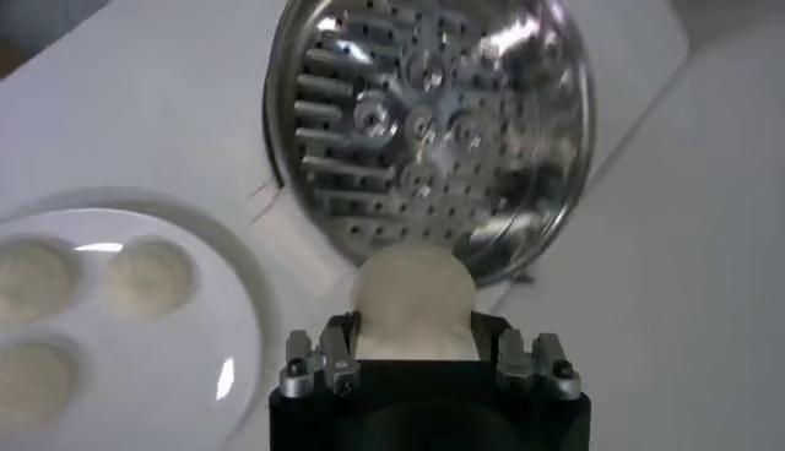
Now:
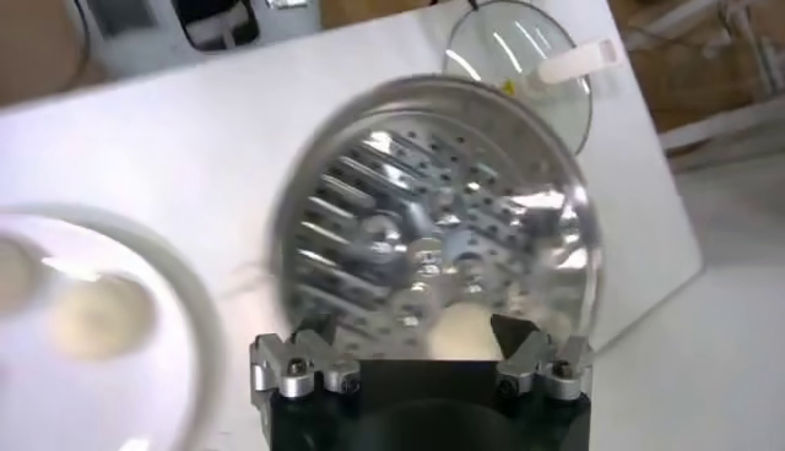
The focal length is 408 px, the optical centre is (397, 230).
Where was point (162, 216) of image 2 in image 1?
[156, 173]
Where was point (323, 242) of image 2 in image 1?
[320, 143]
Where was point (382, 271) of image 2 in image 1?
[384, 154]
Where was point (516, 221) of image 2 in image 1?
[498, 61]
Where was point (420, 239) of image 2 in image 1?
[411, 111]
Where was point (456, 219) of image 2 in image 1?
[439, 80]
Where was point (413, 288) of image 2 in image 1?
[418, 160]
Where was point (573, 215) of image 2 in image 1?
[553, 34]
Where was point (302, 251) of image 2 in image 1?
[304, 160]
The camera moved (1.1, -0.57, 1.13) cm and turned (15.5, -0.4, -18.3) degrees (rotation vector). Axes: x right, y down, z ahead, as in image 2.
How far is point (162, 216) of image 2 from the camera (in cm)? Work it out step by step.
Same point in image 1: (156, 173)
Lens distortion: small
Corrected for the turn = (156, 173) rotated by (-15.5, 0.4, 18.3) degrees = (178, 212)
Disparity in x = 178 - 162 = 16 px
Pixels from centre = 178 - 397 = -219 px
Depth = (focal length * move right - pixels from centre * move ahead) / disparity = (408 * 1.1 - (-219) * 1.13) / 16 = (448.8 - (-247.47)) / 16 = 696.27 / 16 = 43.5 cm
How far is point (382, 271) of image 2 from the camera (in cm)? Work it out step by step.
Same point in image 1: (384, 154)
Lens distortion: small
Corrected for the turn = (384, 154) rotated by (-15.5, 0.4, 18.3) degrees = (394, 264)
Disparity in x = 394 - 382 = 12 px
Pixels from centre = 394 - 397 = -3 px
Depth = (focal length * move right - pixels from centre * move ahead) / disparity = (408 * 1.1 - (-3) * 1.13) / 12 = (448.8 - (-3.39)) / 12 = 452.19 / 12 = 37.7 cm
